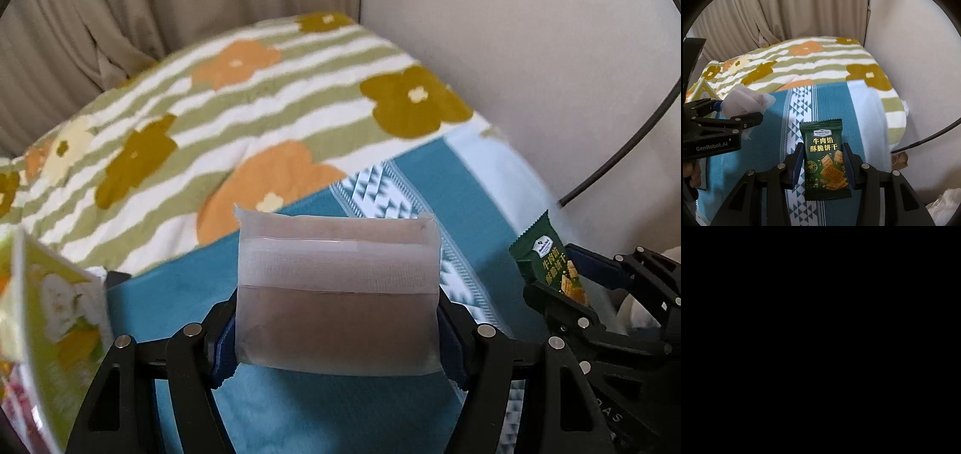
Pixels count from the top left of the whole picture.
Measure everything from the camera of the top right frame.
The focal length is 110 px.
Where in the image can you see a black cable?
[926,139]

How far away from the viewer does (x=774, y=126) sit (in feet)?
0.634

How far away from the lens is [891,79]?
653 millimetres

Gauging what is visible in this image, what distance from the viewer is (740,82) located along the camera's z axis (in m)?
0.549

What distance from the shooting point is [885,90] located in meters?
0.442

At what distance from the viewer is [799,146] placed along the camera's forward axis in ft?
0.342

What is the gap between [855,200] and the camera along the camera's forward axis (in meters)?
0.121

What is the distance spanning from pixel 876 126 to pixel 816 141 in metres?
0.104

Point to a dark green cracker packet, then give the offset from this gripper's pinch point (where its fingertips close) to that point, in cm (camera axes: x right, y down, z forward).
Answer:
(825, 156), offset (0.2, 0.2, -2.3)

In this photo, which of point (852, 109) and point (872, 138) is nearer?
point (872, 138)

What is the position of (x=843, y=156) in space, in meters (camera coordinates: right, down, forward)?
(0.022, 0.038, 0.103)

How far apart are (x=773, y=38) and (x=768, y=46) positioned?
0.148 m

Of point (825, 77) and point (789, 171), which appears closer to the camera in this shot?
point (789, 171)

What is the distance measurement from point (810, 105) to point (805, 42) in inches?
33.77

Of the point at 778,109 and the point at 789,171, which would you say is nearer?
the point at 789,171

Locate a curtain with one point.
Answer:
[769,21]

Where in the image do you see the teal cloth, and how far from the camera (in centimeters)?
[752, 156], 16.2 centimeters

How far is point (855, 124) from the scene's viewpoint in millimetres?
189

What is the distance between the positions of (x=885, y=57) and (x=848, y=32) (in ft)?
1.814

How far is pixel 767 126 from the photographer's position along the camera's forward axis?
195 millimetres

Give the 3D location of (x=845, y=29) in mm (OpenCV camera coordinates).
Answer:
(256, -982, 846)
